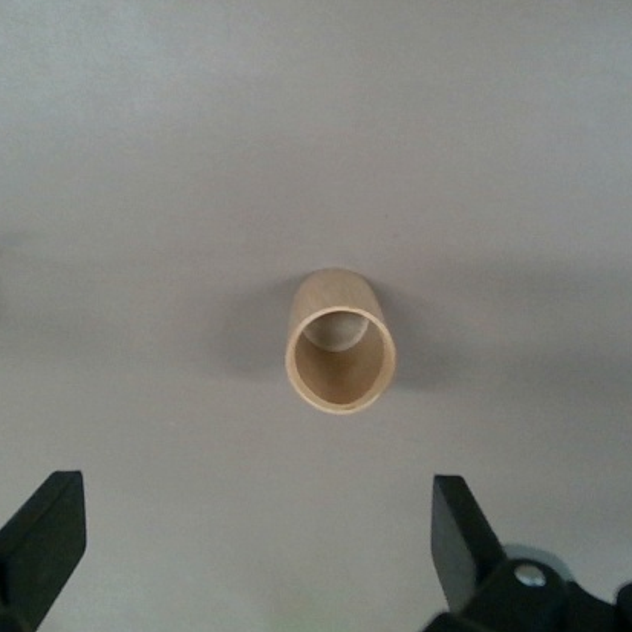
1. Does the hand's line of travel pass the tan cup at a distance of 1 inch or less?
no
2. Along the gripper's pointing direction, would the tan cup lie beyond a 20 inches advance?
no
